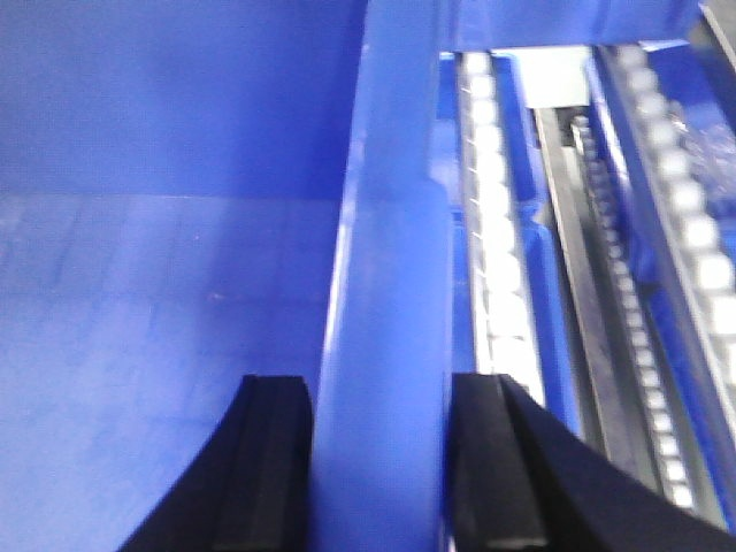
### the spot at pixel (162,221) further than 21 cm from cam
Yep

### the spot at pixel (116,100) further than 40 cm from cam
Nope

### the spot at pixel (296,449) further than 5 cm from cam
Yep

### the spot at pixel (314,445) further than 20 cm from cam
Nope

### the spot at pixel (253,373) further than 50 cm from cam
Nope

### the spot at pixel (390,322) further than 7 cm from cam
Yep

